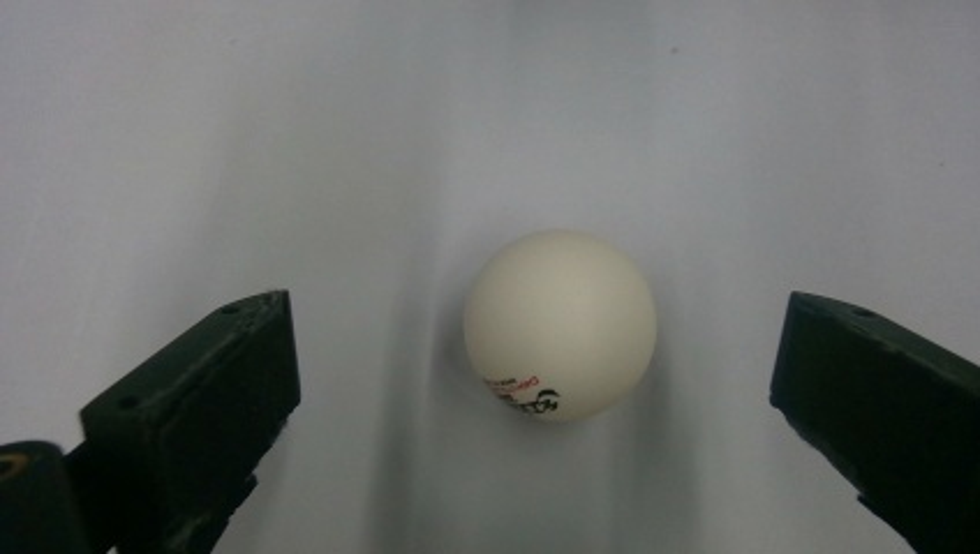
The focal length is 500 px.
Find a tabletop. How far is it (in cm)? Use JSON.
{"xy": [345, 139], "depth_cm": 14.8}
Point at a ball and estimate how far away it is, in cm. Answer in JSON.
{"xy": [562, 322], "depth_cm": 9.1}
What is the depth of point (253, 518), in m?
0.122
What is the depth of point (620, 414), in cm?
12.2
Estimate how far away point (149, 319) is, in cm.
13.7
